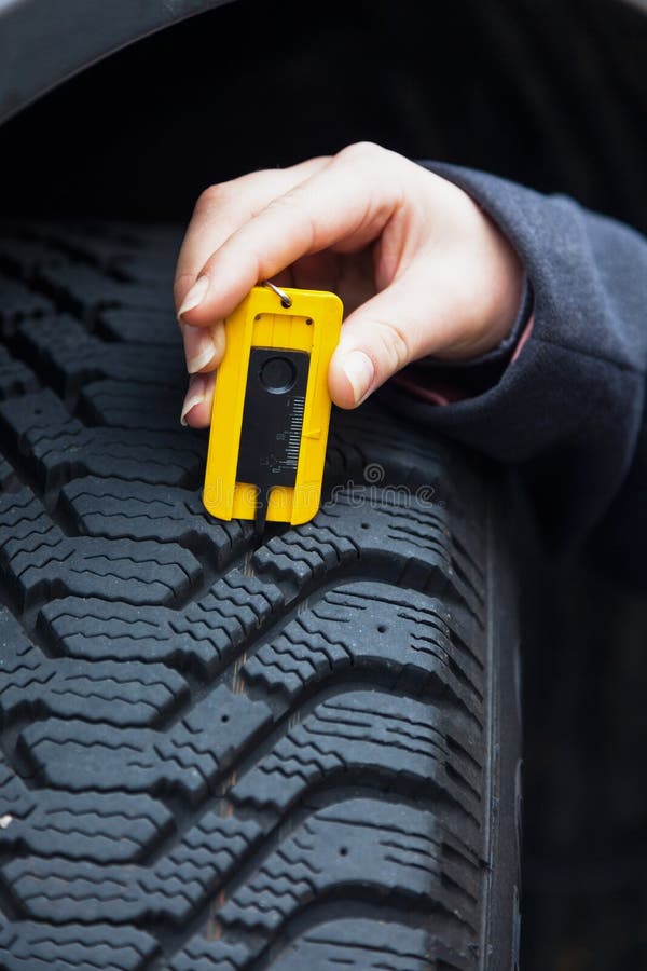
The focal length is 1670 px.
Input: how long is the yellow tread depth gauge at (272,407) actually, not in the image
Output: 0.064 m
Input: will need to grip the yellow tread depth gauge at (272,407), how wide is it
Output: 0.031 m
Input: Camera distance of the yellow tread depth gauge at (272,407)?
Output: 0.443 m
